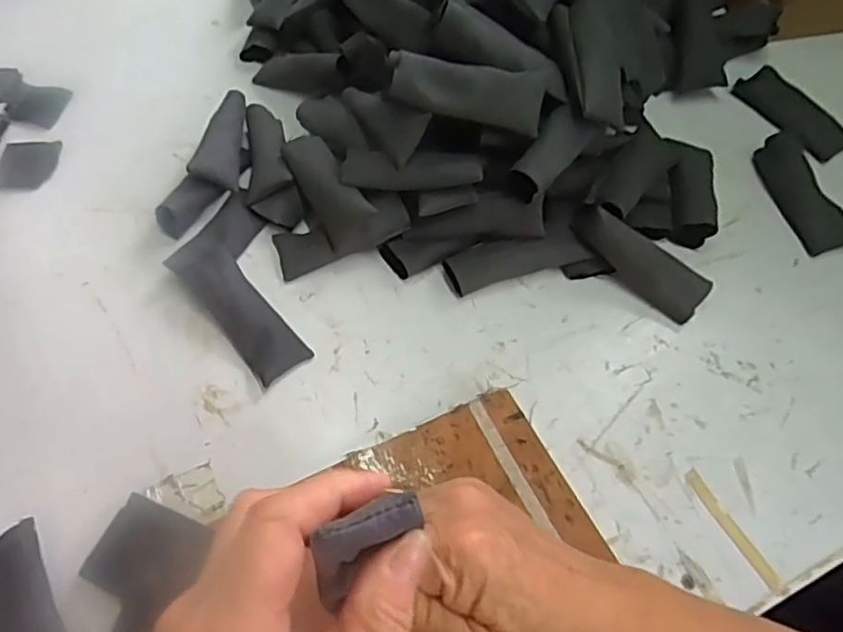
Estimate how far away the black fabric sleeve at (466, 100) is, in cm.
42.9
